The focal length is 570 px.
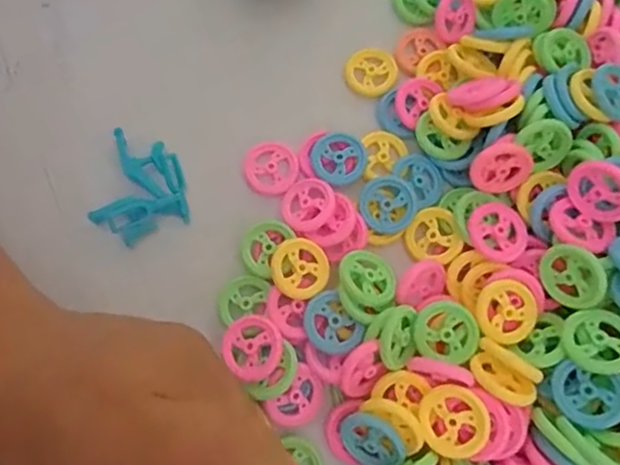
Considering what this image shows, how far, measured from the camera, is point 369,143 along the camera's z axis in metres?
0.315

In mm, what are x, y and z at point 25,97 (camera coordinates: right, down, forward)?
(-167, -79, 320)

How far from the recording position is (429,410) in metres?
0.272

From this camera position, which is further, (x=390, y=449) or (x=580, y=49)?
(x=580, y=49)

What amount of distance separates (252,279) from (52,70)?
175 mm

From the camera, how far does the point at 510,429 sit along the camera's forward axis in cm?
27.2

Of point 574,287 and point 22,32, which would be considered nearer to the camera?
point 574,287

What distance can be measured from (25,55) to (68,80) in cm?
3.0

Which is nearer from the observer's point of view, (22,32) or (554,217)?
(554,217)

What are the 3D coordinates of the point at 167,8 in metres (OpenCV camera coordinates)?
(-0.090, -0.140, 0.341)

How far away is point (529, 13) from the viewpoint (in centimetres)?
32.4

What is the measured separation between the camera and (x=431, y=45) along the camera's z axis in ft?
1.090

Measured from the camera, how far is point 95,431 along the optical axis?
178mm

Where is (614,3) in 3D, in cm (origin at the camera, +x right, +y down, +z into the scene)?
(16.8, -12.8, 31.7)

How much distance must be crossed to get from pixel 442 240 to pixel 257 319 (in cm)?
10.2

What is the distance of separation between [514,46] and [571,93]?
0.038 meters

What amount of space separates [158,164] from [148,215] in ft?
0.097

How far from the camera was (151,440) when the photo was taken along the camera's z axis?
171mm

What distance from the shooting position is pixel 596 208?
280mm

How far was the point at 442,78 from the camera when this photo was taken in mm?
325

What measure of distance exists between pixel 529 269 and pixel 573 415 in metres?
0.066
